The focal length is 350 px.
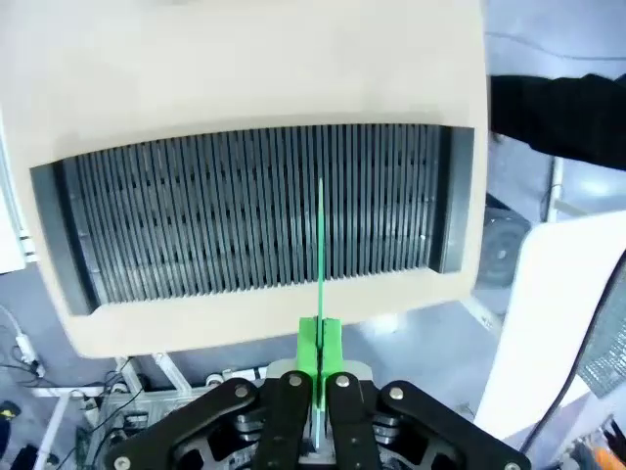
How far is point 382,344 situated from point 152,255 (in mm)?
1469

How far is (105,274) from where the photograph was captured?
0.351 meters

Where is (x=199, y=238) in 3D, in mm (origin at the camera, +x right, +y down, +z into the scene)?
(-121, -6, 360)

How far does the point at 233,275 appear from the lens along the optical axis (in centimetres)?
38.5

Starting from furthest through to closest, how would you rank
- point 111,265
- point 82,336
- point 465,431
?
point 82,336
point 111,265
point 465,431

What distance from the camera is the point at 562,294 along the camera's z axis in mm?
565

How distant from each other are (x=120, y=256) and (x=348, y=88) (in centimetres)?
31.1

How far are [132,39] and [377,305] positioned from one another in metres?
0.440

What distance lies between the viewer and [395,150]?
14.43 inches

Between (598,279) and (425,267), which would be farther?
(598,279)

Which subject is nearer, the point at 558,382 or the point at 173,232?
the point at 173,232

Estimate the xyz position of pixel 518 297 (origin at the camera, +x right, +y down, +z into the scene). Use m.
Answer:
(0.360, 0.092, 0.535)

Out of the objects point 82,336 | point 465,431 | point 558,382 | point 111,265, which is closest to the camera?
point 465,431

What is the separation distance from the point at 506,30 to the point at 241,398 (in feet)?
5.541

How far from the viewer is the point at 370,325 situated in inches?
62.50

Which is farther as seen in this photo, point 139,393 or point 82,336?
point 139,393

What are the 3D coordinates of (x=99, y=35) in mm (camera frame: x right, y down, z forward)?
(-227, -222, 274)

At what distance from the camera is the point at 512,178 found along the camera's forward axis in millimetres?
1449

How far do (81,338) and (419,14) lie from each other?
59.6 cm

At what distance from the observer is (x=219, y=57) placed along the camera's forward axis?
1.031 feet

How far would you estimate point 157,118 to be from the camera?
32.6 cm

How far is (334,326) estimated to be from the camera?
0.137 metres

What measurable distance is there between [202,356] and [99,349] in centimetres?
114.5
